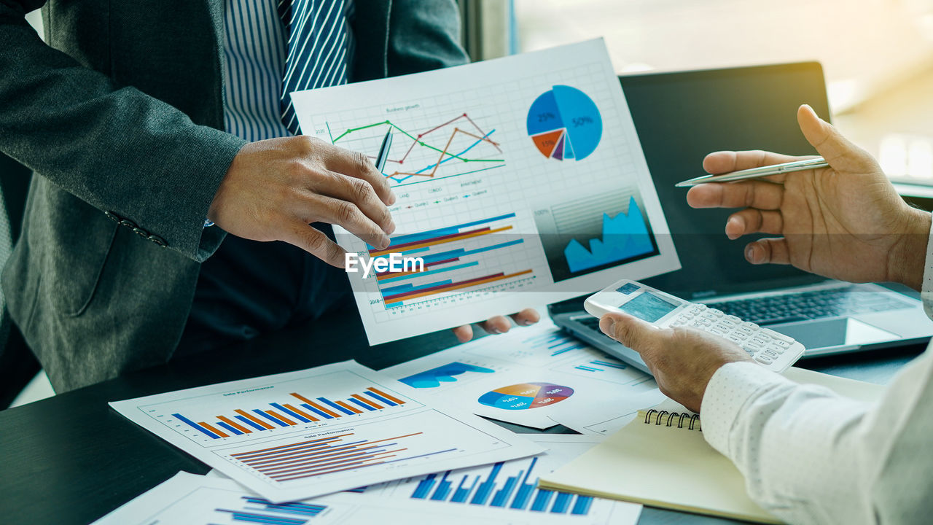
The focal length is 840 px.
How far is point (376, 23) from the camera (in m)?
0.891
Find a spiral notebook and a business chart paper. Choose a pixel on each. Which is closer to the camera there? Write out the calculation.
Spiral notebook: pixel (676, 461), depth: about 56.9 cm
Business chart paper: pixel (319, 429), depth: about 63.0 cm
Comparison: 56.9 < 63.0
Answer: spiral notebook
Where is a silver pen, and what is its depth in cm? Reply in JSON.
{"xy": [756, 172], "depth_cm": 76.0}
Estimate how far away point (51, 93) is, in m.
0.689
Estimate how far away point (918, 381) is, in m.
0.440
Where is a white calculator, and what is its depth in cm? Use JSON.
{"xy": [696, 316], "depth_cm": 69.5}
